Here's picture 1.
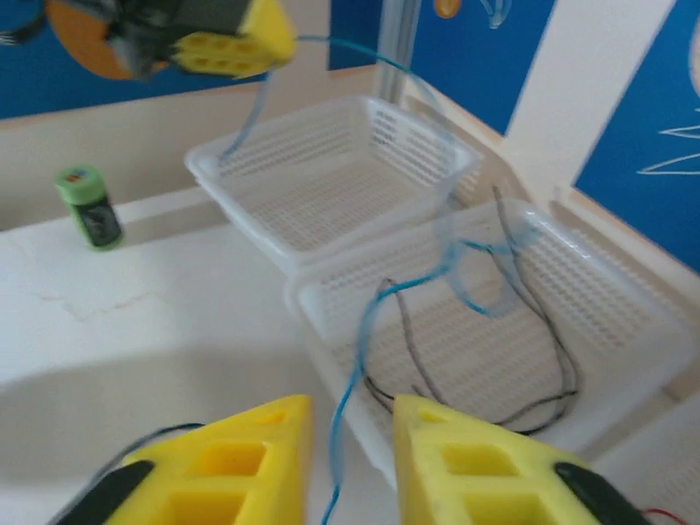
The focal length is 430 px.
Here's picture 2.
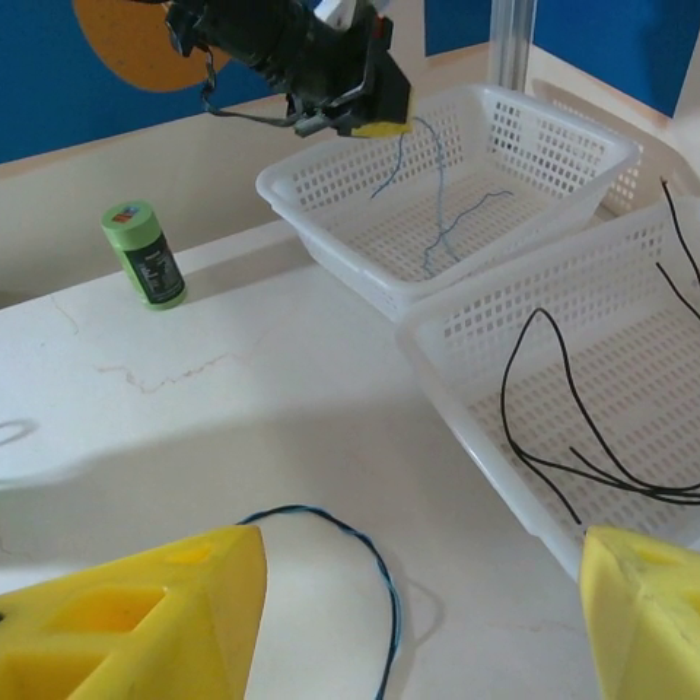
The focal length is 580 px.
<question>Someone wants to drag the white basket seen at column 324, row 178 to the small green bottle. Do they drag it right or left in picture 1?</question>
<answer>left</answer>
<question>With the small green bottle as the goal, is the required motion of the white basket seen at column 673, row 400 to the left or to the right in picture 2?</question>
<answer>left</answer>
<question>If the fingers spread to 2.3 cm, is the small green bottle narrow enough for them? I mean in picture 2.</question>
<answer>no</answer>
